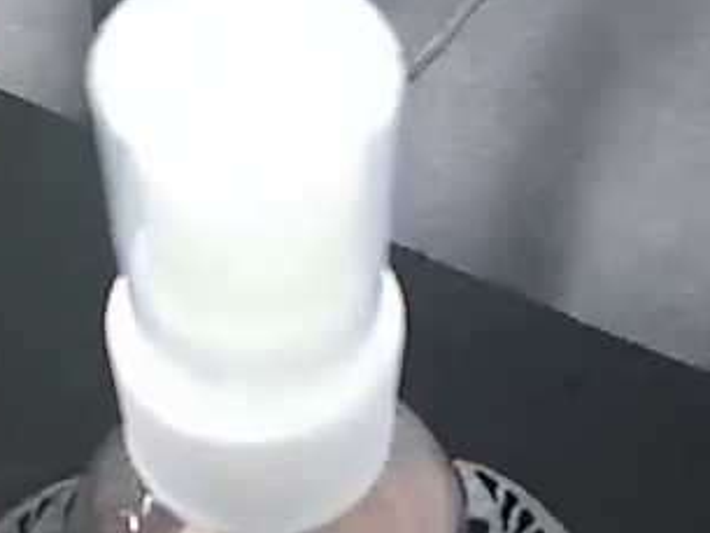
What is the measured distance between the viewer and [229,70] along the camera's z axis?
0.068 m

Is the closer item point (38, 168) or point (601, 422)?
point (601, 422)

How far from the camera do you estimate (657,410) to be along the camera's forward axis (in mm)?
368

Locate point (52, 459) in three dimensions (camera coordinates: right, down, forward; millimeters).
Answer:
(-100, 64, 343)

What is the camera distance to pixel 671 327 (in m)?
0.501

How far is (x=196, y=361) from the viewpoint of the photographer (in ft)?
0.257

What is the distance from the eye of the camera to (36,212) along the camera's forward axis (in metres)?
0.451

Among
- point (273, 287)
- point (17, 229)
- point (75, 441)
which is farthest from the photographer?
point (17, 229)

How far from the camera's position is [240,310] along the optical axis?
7.3cm

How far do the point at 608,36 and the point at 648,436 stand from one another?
0.179 m

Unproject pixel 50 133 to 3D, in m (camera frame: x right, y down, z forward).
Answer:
(-0.144, -0.062, 0.500)

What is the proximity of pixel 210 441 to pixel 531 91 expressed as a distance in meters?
0.411

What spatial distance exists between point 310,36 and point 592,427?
12.25 inches

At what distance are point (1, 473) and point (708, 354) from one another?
329 millimetres

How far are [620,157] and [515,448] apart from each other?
175 mm

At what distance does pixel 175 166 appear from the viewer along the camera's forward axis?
6.5 centimetres

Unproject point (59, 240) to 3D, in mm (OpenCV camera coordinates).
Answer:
(-123, -11, 438)

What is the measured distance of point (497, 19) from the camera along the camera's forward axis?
1.533 feet

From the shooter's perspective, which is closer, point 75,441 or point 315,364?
point 315,364

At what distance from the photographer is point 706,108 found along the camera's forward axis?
44.8 cm

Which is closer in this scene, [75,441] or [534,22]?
[75,441]

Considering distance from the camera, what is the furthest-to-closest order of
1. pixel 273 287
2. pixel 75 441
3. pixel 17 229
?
pixel 17 229, pixel 75 441, pixel 273 287

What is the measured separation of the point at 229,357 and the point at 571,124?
0.417m
